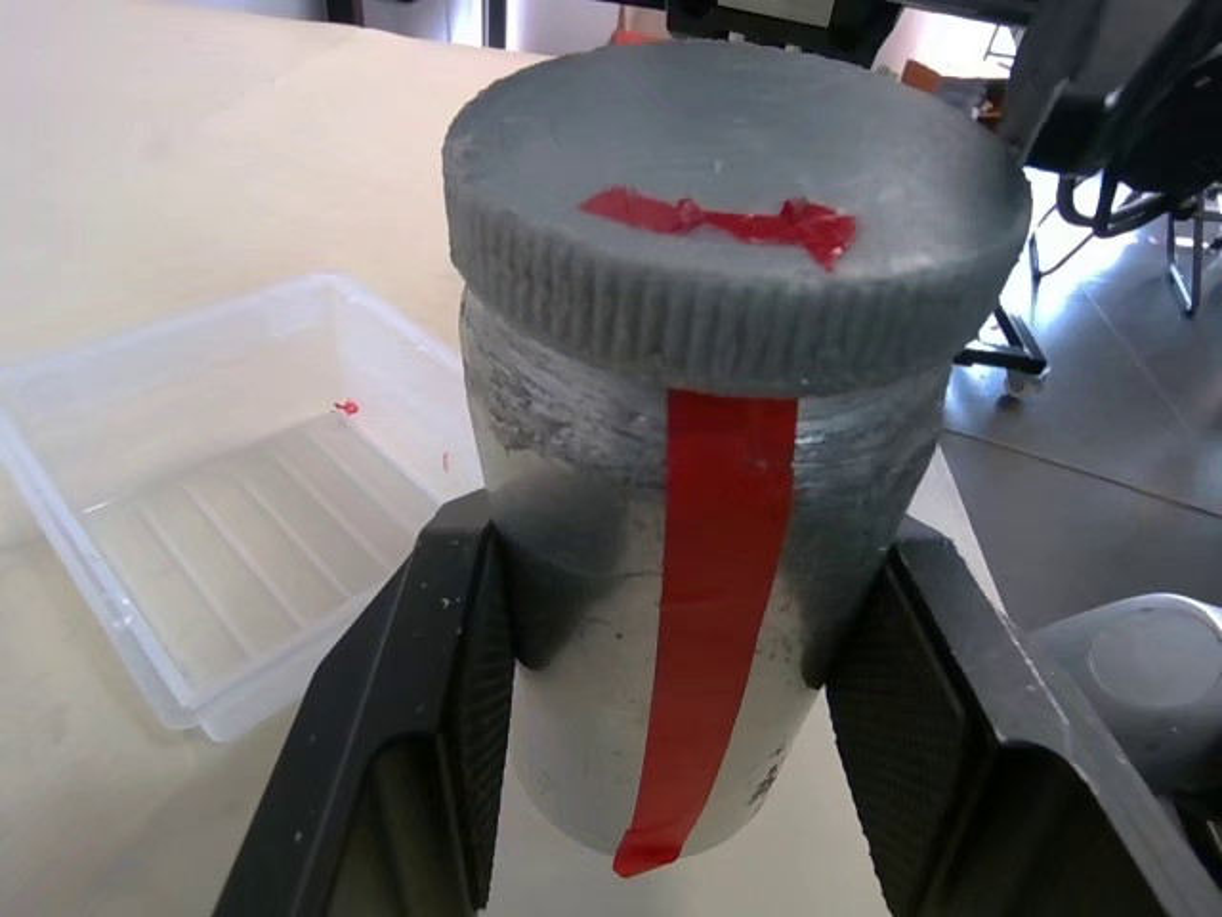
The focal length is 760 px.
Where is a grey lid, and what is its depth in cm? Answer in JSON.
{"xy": [745, 128], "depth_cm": 6.6}
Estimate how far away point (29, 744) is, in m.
0.15
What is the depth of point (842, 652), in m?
0.08
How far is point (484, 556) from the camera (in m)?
0.08
